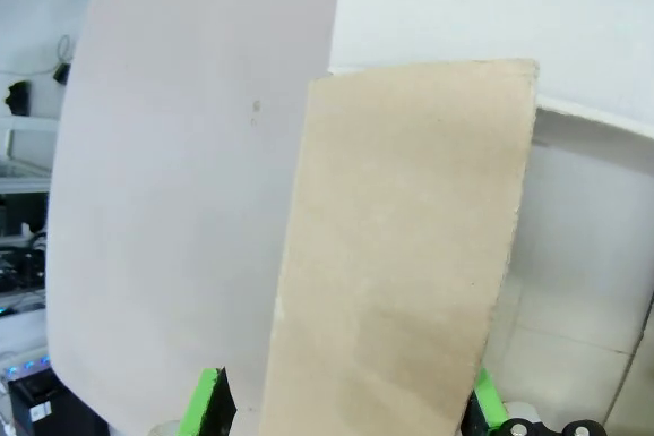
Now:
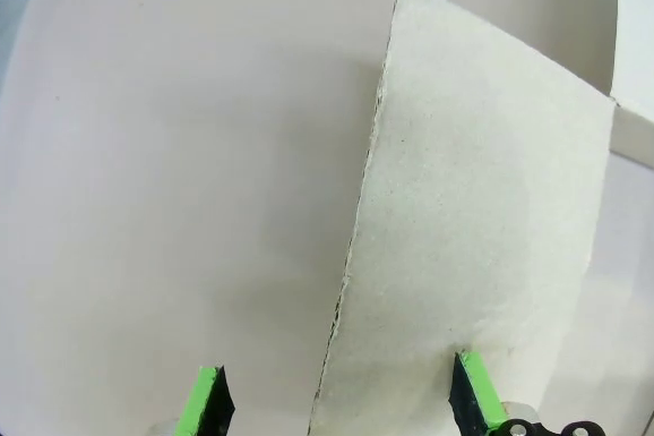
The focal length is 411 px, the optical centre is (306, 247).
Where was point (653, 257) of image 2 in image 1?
[568, 248]
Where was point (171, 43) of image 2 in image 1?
[142, 89]
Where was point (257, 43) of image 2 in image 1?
[185, 82]
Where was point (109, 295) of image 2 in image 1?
[110, 262]
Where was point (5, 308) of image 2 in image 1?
[58, 272]
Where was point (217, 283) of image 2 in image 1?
[164, 255]
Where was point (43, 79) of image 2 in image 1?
[80, 117]
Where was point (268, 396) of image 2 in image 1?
[195, 347]
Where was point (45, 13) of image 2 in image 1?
[80, 70]
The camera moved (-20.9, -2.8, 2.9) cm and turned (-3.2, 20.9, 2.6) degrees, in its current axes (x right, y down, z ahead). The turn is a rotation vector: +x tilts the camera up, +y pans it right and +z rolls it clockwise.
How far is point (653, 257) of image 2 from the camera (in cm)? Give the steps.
In image 1: (568, 248)
Lens distortion: too large to triangulate
Depth by eye: about 25.3 cm
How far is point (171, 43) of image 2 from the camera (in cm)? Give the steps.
In image 1: (142, 89)
Lens distortion: too large to triangulate
Depth by eye: about 26.1 cm
